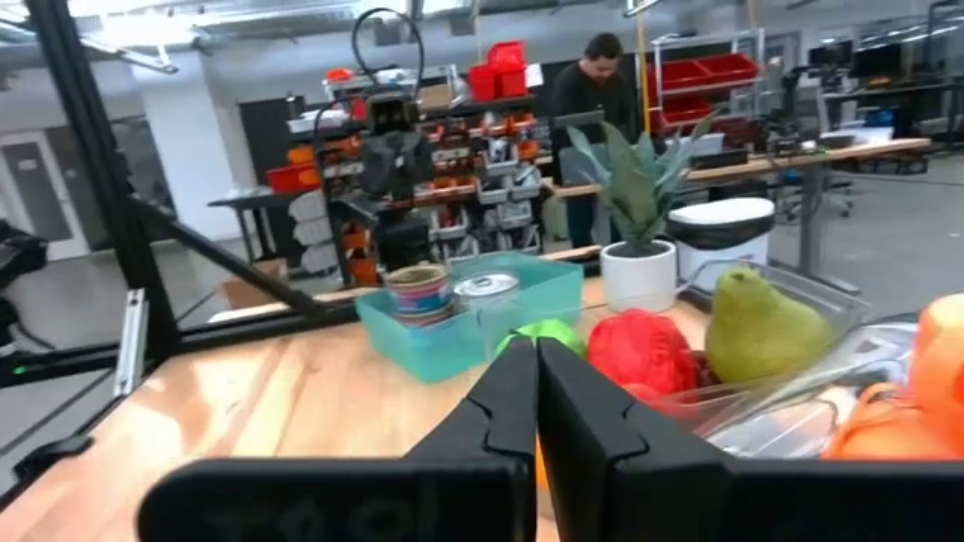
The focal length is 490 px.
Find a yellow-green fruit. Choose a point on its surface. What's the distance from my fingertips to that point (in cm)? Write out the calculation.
Where the fingertips would meet: at (531, 357), depth ≈ 10.9 cm
Yellow-green fruit: at (768, 333), depth ≈ 33.2 cm
Forward = object depth − fingertip depth = 33.2 − 10.9 = 22.3 cm
Right of the fingertips ≈ 18.4 cm
Down from the fingertips ≈ 2.2 cm
Distance = √(forward² + right² + down²) = √(22.3² + 18.4² + 2.2²) = 29.0 cm
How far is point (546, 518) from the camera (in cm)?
32.3
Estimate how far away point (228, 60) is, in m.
4.763
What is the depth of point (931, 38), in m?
4.463
